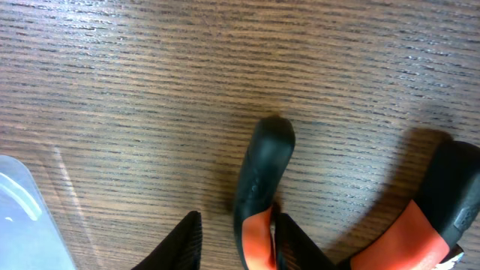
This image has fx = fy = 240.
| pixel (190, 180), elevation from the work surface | 0.0 cm |
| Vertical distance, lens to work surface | 7.5 cm |
